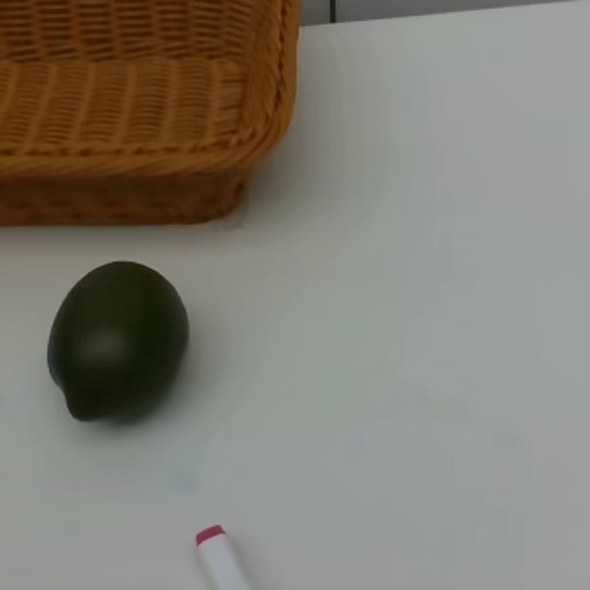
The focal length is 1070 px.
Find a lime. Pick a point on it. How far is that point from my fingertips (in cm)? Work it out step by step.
Where the fingertips would meet: pixel (275, 584), depth ≈ 12.0 cm
Lime: pixel (118, 339), depth ≈ 43.8 cm
Ahead = object depth - fingertip depth = 43.8 - 12.0 = 31.8 cm
Right of the fingertips ≈ -5.8 cm
Down from the fingertips ≈ -2.1 cm
Distance = sqrt(ahead^2 + right^2 + down^2) = sqrt(31.8^2 + (-5.8)^2 + (-2.1)^2) = 32.4 cm
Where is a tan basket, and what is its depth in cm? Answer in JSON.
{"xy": [4, 187], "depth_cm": 52.8}
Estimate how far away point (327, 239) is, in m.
0.542
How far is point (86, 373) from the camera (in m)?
0.437
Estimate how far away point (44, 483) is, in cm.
45.1
